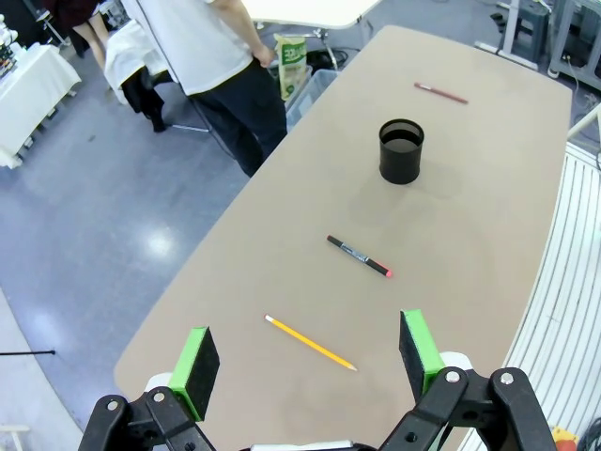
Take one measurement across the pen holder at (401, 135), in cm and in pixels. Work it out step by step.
Actual span ≈ 7.4 cm
Edges: (380, 151), (421, 151)
Apparent span = 421 − 380 = 41 px
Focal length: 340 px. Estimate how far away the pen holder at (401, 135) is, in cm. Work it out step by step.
Depth = focal length × actual span ÷ apparent span = 340 × 7.4 ÷ 41 = 61.4 cm
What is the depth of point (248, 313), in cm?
58.9
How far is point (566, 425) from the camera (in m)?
0.471
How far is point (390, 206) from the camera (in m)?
0.632
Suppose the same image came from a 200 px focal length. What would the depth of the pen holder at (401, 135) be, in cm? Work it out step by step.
Depth = focal length × actual span ÷ apparent span = 200 × 7.4 ÷ 41 = 36.1 cm
